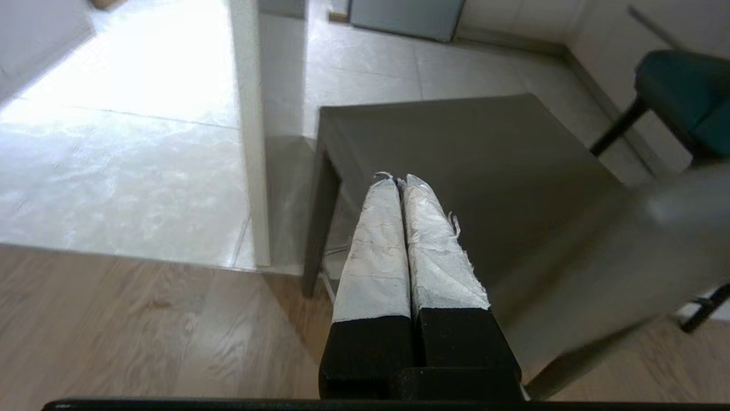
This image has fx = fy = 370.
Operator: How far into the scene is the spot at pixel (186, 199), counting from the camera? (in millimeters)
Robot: 1132 millimeters
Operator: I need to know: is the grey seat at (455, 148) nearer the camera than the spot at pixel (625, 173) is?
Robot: Yes
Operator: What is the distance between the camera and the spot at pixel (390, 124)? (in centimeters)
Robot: 53.7 centimeters
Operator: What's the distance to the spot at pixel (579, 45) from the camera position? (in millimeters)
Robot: 2178 millimeters
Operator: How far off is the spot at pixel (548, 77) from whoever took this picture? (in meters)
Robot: 2.140 meters
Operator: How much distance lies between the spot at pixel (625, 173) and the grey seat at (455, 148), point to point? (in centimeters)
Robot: 151.1 centimeters
